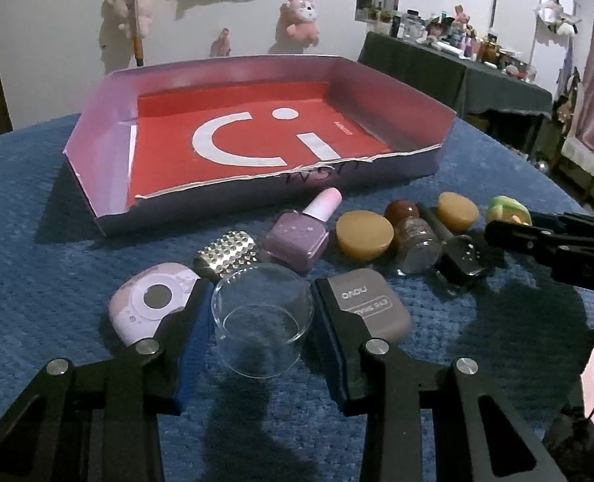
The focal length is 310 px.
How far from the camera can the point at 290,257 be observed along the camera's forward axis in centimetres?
17.4

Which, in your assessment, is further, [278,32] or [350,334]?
[278,32]

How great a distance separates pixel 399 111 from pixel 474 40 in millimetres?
1792

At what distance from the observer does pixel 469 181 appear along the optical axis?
290mm

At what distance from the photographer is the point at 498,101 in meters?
1.135

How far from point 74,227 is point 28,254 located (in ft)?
0.140

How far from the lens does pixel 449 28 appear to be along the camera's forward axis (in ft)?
4.357

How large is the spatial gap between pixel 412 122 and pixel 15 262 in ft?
1.265

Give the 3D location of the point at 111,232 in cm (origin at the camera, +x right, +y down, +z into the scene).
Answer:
(-12.0, -0.4, 17.5)

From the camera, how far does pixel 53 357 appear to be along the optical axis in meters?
0.114

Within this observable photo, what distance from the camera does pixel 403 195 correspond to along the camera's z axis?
255 mm

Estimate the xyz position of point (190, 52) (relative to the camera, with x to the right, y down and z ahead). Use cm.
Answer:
(-44.5, -81.8, 109.6)

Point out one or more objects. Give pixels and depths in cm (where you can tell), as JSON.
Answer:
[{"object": "grey case", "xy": [368, 307], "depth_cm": 14.7}, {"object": "red-floored tray", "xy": [103, 130]}, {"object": "purple polish bottle", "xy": [303, 233], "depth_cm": 18.1}, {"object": "lilac gadget", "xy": [150, 307], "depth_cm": 12.6}, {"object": "clear glass cup", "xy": [261, 318]}]

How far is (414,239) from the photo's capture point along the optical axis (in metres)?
0.178

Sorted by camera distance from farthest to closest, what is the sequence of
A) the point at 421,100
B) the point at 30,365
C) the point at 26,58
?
the point at 26,58 > the point at 421,100 > the point at 30,365

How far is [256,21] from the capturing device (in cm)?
111.6

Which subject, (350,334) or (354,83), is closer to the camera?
(350,334)

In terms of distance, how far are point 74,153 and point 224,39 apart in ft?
4.087
